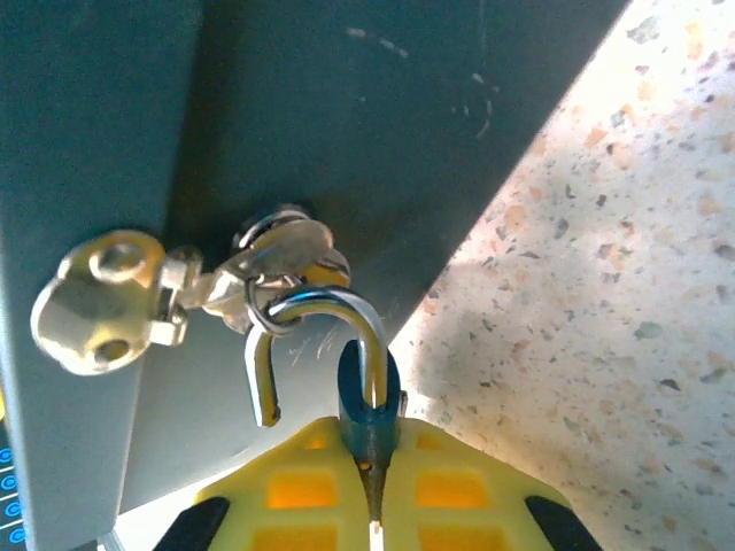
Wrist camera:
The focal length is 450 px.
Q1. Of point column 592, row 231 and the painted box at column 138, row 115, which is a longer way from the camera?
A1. point column 592, row 231

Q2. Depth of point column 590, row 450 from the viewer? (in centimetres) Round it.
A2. 8

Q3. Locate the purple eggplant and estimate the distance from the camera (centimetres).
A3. not in the image

